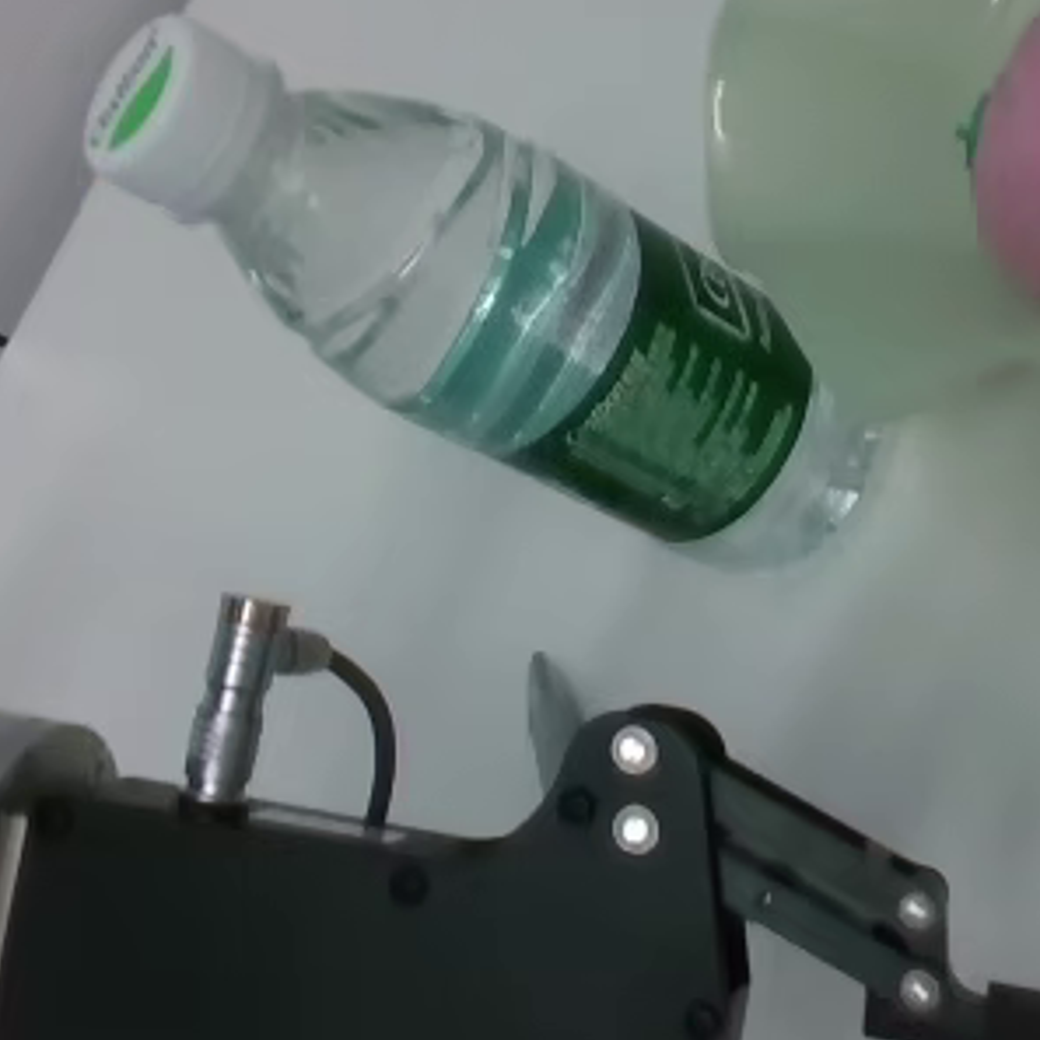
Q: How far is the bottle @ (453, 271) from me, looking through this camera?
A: About 0.396 m.
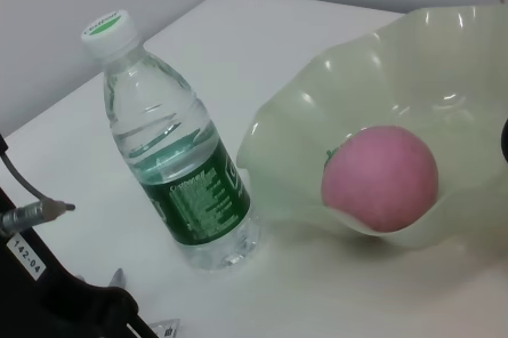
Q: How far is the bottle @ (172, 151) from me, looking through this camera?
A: About 0.411 m.
